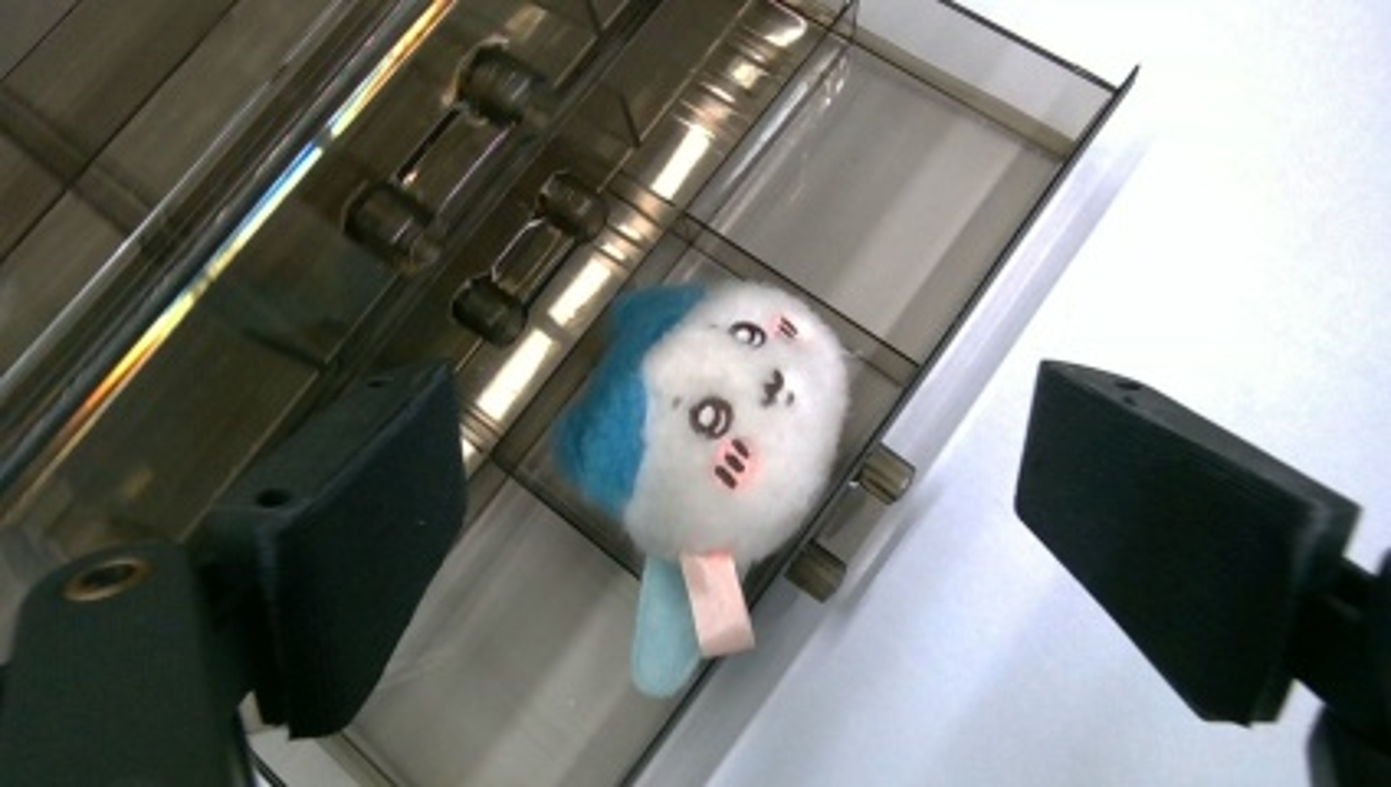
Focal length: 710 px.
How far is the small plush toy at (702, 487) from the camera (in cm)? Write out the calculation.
Real size ≈ 5.1 cm
Edges: (558, 423), (795, 528)
Size in pixels = √((795 - 558)² + (528 - 423)²) = 259 px
Depth = focal length · real size / size in pixels = 710 · 5.1 / 259 = 14.0 cm
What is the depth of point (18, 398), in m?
0.08
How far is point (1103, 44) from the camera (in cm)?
18.7
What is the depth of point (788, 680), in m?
0.16
